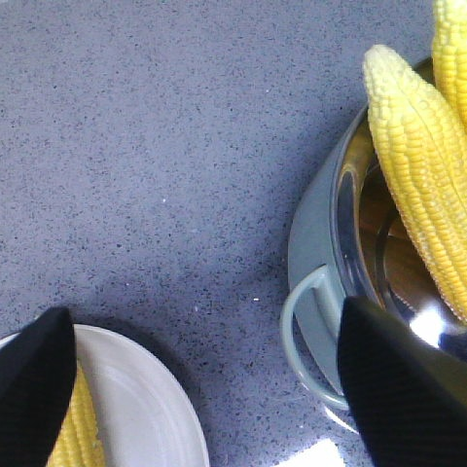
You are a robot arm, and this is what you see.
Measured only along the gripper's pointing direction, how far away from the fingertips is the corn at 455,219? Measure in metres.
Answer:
around 0.136 metres
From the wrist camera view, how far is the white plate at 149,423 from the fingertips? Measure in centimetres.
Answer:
around 24.6 centimetres
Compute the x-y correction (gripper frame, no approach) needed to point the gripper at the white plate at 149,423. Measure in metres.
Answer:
left by 0.037 metres; down by 0.186 metres
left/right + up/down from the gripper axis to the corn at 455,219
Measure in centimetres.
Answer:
right by 13.4 centimetres; down by 2.6 centimetres
